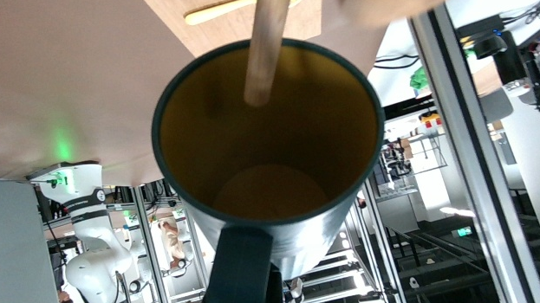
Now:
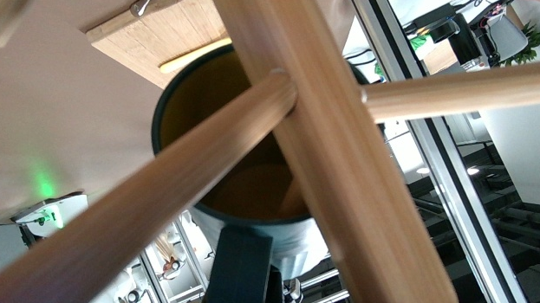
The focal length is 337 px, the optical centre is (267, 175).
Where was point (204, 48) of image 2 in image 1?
[232, 3]
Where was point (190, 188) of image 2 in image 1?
moved
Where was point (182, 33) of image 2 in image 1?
out of view
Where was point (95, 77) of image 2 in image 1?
[119, 16]
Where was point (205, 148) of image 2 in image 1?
moved
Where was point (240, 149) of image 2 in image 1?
moved
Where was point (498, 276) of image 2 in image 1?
[525, 291]
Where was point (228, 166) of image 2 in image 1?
moved
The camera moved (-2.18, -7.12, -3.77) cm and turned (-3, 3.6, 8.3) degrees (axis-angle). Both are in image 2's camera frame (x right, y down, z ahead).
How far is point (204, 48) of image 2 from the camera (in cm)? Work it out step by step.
Same point in image 1: (232, 3)
Lens distortion: small
Without the rotation = (232, 3) rotated by (3, -3.6, -8.3) degrees = (182, -13)
Parallax in y = -13 - 48 = -61 px
Pixels from centre = -13 - 175 = -188 px
Depth = (focal length * move down - pixels from centre * move ahead) / parallax = (337 * (-7.12) - (-188) * (-3.77)) / (-61) = (-2399.44 - 708.76) / (-61) = -3108.2 / (-61) = 51.0 cm
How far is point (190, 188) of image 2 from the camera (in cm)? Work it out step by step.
Same point in image 1: it moved, so can't triangulate
Depth by eye ~ 6.5 cm
